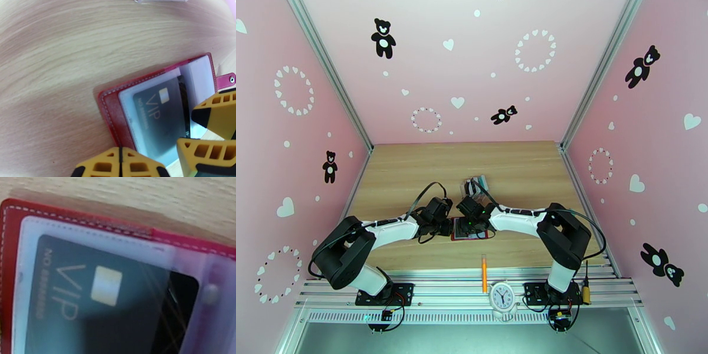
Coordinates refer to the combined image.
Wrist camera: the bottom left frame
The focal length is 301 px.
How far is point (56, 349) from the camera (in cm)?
10.3
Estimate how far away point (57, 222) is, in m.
0.098
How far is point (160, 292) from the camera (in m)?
0.090
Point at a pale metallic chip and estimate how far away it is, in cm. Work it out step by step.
Pixel: (106, 286)
Endpoints: (102, 303), (109, 269)
Size in pixels = sqrt((109 - 102)^2 + (303 - 269)^2) = 35 px
Physical size: about 1.1 cm
Distance = focal length * physical size / size in pixels = 301 * 1.1 / 35 = 9.5 cm
